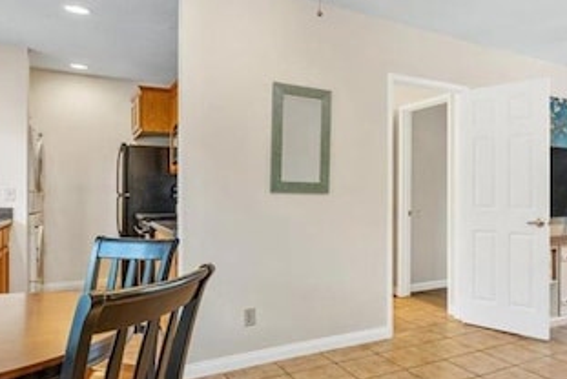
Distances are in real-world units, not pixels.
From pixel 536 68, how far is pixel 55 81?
544 cm

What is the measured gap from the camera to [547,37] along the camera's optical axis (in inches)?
151

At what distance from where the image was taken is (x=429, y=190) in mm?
5637

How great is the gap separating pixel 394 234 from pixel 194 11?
3185 millimetres

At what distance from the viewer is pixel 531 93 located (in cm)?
347

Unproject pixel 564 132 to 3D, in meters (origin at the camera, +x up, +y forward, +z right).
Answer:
(0.64, 4.64, 3.11)

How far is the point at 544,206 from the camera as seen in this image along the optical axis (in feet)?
11.1

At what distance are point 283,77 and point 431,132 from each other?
295 cm

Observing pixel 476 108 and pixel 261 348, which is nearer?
pixel 261 348

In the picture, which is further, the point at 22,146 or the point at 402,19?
the point at 22,146

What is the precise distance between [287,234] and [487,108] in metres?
2.08

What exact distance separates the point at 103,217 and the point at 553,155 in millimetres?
5228

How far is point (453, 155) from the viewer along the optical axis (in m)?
4.18

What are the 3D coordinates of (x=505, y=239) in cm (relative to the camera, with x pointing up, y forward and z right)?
(-42, 364, 190)

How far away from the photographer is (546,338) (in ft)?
11.0

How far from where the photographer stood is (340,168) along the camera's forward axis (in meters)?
3.54

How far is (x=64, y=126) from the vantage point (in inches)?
241

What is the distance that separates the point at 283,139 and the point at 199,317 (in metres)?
1.31

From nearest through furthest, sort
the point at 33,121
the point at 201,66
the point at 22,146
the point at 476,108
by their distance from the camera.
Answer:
the point at 201,66, the point at 476,108, the point at 22,146, the point at 33,121

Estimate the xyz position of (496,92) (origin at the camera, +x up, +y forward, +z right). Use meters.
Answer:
(0.85, 3.75, 1.86)

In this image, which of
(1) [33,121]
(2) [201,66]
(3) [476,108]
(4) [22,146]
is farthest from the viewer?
(1) [33,121]

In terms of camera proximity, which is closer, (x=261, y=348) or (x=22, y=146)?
(x=261, y=348)

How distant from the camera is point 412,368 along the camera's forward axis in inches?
118
